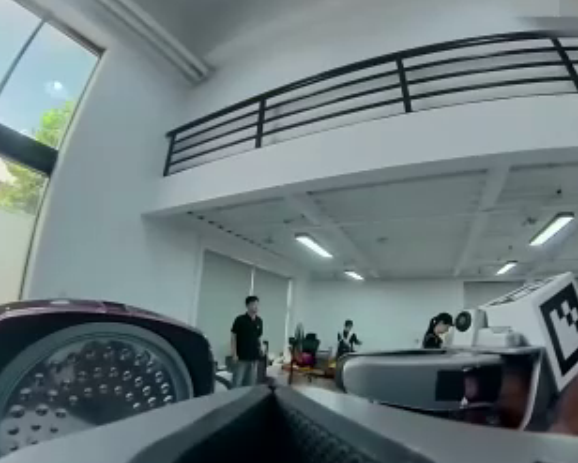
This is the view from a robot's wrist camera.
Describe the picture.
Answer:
A tilted wide-angle view shows a bright white room with an upper level, ceiling lights, a few people in the background, and close-up objects including a round dotted surface and a black-and-white marker.
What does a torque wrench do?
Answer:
It tightens a bolt or nut to a chosen torque.
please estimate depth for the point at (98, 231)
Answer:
2.88 meters
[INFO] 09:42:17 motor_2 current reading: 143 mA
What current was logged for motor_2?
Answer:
143 mA
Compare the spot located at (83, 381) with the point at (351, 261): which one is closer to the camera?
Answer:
The spot located at (83, 381)
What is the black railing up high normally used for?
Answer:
It keeps people from falling off the raised level.
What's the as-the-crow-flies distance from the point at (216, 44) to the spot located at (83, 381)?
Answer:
4.91 meters
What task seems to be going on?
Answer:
No clear task can be made out, though the camera is tilted up at a room with a few people in it.
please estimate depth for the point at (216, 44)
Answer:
3.91 meters
